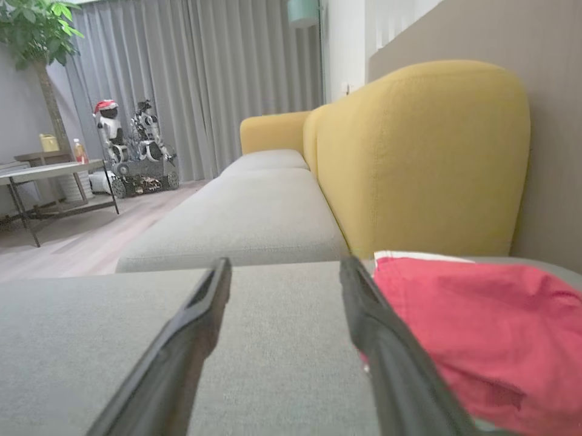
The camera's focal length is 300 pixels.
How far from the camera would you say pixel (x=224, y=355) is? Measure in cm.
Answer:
27.7 centimeters
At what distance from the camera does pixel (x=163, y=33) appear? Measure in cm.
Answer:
346.8 centimeters
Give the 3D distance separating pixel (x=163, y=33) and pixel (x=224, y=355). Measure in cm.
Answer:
413.5 centimeters
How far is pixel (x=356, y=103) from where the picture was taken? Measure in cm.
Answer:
71.7 centimeters
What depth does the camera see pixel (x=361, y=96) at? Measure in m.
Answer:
0.691 meters
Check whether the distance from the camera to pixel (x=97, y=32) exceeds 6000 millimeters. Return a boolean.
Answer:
false
